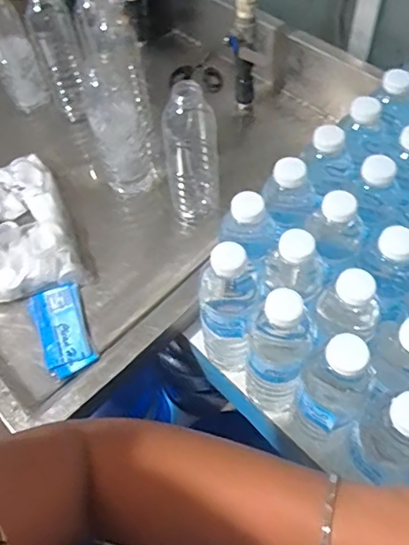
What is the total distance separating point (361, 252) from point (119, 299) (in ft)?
0.960

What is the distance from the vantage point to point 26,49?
718 millimetres

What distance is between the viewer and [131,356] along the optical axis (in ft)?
1.935

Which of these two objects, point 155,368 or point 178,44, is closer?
point 178,44

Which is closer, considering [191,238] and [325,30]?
[191,238]

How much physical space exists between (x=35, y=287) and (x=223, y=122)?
384 mm

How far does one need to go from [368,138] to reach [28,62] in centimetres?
49.6

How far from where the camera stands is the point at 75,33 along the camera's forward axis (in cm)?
71.0

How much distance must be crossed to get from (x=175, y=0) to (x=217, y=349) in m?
0.614

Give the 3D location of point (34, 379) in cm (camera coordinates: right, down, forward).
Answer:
(-19.1, 11.9, 58.9)

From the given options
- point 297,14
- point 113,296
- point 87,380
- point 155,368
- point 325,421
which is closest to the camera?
point 325,421

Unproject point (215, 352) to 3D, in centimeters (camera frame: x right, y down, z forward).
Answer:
(1.3, 9.1, 60.6)

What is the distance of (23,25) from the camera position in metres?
0.701

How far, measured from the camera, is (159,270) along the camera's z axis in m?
0.659

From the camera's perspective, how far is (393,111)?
22.68 inches

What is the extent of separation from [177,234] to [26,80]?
340mm

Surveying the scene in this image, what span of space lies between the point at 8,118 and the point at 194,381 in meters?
0.959

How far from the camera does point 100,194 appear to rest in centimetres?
71.9

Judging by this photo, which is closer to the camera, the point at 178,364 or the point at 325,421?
the point at 325,421

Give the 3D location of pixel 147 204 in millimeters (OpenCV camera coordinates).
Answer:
(-80, -95, 718)

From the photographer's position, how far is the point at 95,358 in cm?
59.4

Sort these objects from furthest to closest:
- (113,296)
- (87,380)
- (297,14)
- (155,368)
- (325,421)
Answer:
(155,368), (297,14), (113,296), (87,380), (325,421)

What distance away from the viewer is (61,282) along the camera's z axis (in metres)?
0.631
